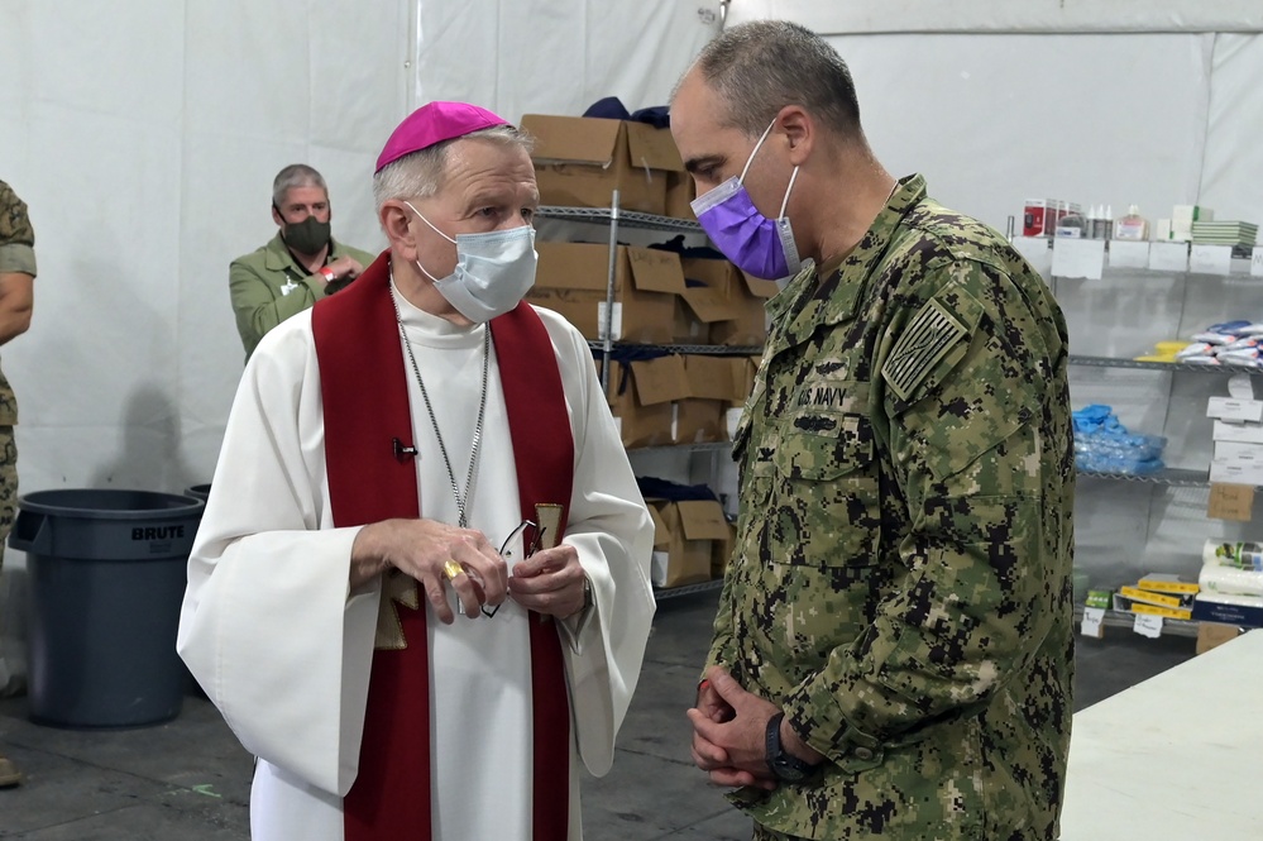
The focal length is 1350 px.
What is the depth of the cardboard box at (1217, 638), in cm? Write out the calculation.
Edges: (1197, 632), (1242, 632)
Actual size ≈ 18.8 cm
Size in the image = 1242 - 1197 = 45 px
Distance = focal length * actual size / size in the image = 1350 * 18.8 / 45 = 564.0 cm
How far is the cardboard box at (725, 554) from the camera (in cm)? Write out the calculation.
Edges: (729, 522), (714, 579)
Actual size ≈ 28.8 cm
Size in the image = sqrt((729 - 714)^2 + (579 - 522)^2) = 59 px
Distance = focal length * actual size / size in the image = 1350 * 28.8 / 59 = 659.0 cm
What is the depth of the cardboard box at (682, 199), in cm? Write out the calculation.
Edges: (681, 170), (681, 219)
Actual size ≈ 22.2 cm
Size in the image = 219 - 170 = 49 px
Distance = focal length * actual size / size in the image = 1350 * 22.2 / 49 = 611.6 cm
